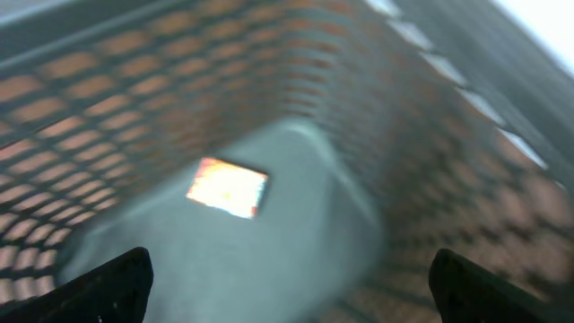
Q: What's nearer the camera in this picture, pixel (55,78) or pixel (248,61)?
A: pixel (55,78)
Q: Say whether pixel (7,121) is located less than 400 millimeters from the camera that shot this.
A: yes
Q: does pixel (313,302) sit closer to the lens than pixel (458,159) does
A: no
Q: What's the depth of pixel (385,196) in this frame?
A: ~343 millimeters
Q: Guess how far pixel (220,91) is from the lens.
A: ~303 millimeters
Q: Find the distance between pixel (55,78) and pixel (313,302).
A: ~319 millimeters
